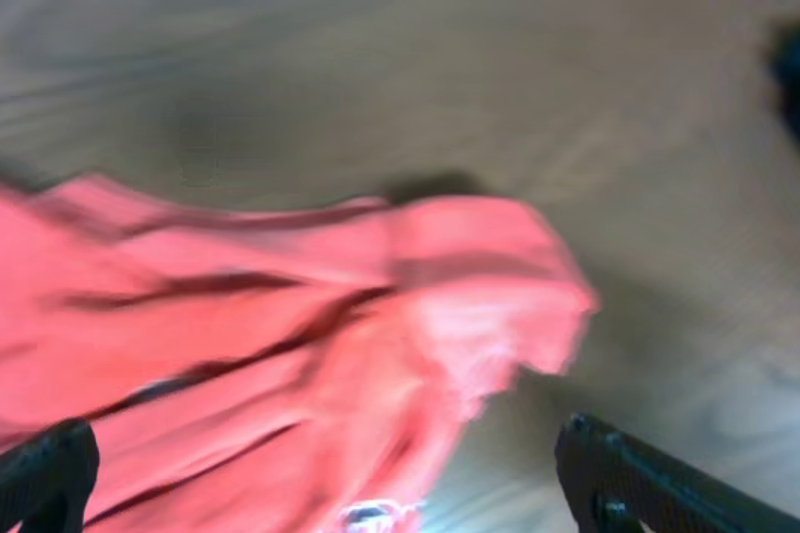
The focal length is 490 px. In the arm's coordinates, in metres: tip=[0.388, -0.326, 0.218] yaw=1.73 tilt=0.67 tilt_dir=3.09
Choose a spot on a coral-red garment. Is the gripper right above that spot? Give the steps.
Coral-red garment: at (336, 322)
Spot straight below the gripper: (270, 389)
Error right in the picture ≈ 0.040 m
Error up in the picture ≈ 0.043 m
Picture right, in the arm's axes = (cos(yaw), sin(yaw)) = (cos(1.73), sin(1.73)) = (-0.159, 0.987)
Picture up, in the arm's axes = (-sin(yaw), cos(yaw)) = (-0.987, -0.159)
Move = error right × picture right + error up × picture up = 0.040 × (-0.159, 0.987) + 0.043 × (-0.987, -0.159) = (-0.049, 0.033) m
New position = tip + move = (0.388, -0.326) + (-0.049, 0.033) = (0.339, -0.293) m
Distance to move = √((-0.049)² + 0.033²) = 0.059 m
Lined up (within 0.02 m)? 0.059 ≥ 0.02, so no
